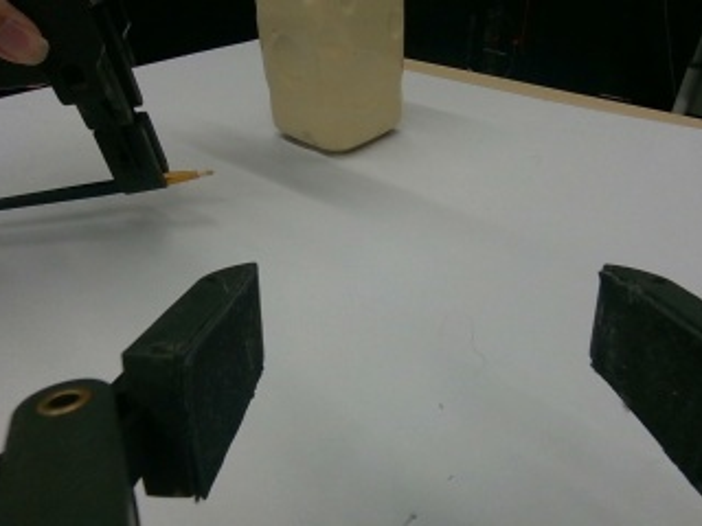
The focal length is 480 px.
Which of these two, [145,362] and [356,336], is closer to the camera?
[145,362]

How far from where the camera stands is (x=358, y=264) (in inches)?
9.43

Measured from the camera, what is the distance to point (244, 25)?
40.81 inches

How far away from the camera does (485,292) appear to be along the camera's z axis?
217 millimetres

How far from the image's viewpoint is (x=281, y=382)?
0.603 ft

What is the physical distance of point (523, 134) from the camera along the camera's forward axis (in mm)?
358

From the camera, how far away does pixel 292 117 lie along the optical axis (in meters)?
0.342

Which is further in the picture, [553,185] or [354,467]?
[553,185]

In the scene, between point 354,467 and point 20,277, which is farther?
point 20,277

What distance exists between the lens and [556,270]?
0.746 ft

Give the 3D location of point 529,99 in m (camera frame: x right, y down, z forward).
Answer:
(0.162, -0.148, 0.419)

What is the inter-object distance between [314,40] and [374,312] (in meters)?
0.179

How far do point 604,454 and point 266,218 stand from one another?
205mm

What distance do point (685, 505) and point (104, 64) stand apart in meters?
0.282

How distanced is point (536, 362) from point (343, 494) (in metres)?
0.089

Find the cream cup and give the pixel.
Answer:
(332, 66)

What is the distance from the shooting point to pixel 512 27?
176.7cm

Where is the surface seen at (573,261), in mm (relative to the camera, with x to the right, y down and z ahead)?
(112, -1, 232)
